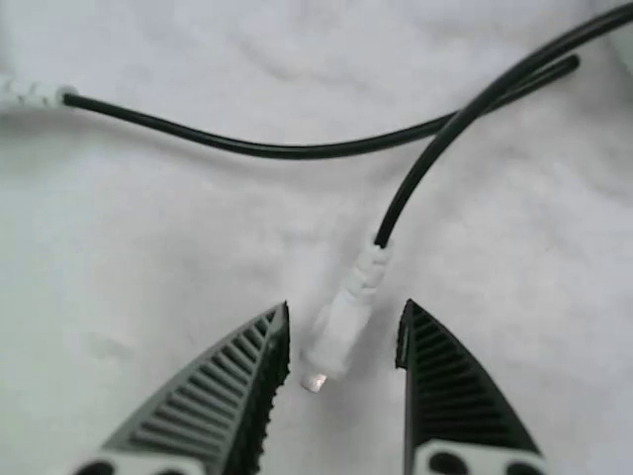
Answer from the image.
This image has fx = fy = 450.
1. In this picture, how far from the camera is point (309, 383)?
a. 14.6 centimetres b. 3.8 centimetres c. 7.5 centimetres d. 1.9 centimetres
a
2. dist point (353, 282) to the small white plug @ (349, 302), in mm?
6 millimetres
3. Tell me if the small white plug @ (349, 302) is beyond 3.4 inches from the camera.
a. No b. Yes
b
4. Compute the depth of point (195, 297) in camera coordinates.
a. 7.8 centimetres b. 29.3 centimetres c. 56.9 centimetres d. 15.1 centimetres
d
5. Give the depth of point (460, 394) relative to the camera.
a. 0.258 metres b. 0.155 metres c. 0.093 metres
c
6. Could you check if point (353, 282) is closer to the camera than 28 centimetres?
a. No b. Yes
b
